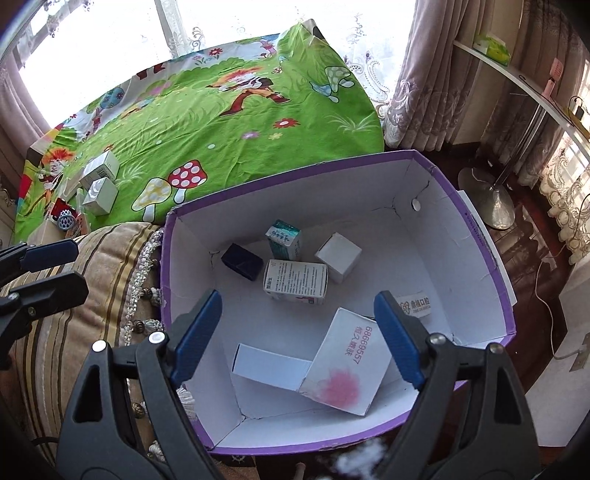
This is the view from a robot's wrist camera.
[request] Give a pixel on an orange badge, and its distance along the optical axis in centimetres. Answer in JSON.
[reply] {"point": null, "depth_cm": null}
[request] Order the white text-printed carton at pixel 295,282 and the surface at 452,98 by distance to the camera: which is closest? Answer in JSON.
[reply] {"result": "white text-printed carton at pixel 295,282"}
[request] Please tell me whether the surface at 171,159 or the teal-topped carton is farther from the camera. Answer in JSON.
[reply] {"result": "surface at 171,159"}
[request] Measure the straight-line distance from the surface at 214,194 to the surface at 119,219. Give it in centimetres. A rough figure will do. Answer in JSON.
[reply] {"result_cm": 15}
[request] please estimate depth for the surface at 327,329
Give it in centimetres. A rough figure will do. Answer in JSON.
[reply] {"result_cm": 25}
